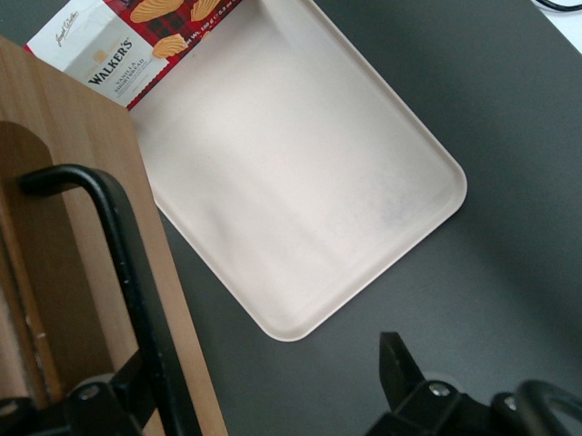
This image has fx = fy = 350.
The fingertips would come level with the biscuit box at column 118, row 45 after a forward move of 7.1 in.
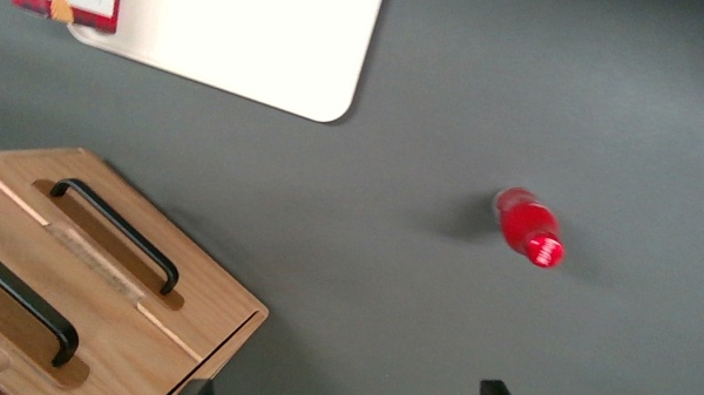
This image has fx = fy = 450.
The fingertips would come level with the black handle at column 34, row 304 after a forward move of 7.5 in.
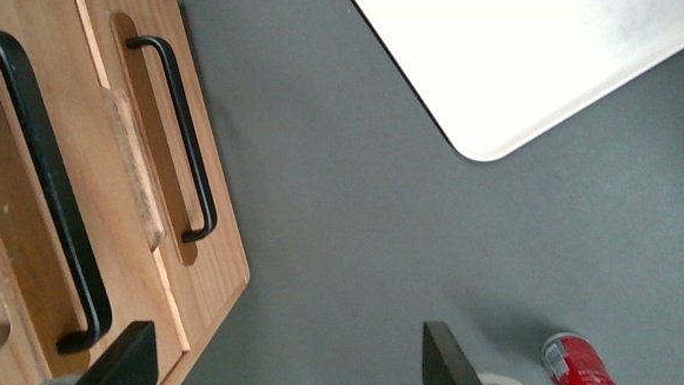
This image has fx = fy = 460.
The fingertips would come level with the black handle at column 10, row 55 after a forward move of 2.5 in.
